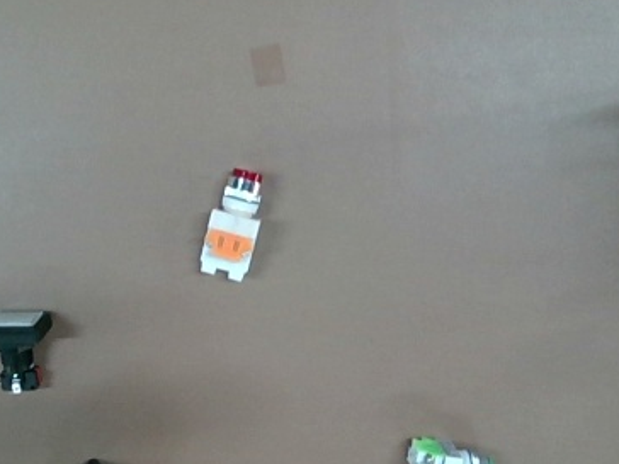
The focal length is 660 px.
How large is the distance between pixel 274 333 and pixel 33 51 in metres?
0.284

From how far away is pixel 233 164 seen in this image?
0.511 meters

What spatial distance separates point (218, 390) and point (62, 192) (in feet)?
0.650

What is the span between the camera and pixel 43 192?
1.661 feet

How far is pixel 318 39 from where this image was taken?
505mm

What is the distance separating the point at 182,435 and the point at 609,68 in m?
0.445

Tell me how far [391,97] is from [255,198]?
131mm

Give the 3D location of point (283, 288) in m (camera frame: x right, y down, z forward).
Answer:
(-0.021, 0.045, 0.521)

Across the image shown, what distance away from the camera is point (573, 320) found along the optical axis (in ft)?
1.749

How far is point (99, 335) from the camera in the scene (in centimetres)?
51.8

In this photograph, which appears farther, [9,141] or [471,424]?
[471,424]

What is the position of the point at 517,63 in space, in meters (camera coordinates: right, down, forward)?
(0.160, -0.129, 0.513)

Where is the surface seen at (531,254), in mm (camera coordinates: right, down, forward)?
(176, 18, 527)

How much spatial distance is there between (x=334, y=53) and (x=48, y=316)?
30.1 cm

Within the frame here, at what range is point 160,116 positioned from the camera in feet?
1.657

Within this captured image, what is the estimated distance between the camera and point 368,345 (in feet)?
1.732

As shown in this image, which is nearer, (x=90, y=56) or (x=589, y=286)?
(x=90, y=56)

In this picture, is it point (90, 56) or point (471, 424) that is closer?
point (90, 56)

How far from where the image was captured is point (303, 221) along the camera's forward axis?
0.517 meters

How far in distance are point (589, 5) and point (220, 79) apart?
28.7 centimetres

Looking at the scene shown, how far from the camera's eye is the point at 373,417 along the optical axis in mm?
533
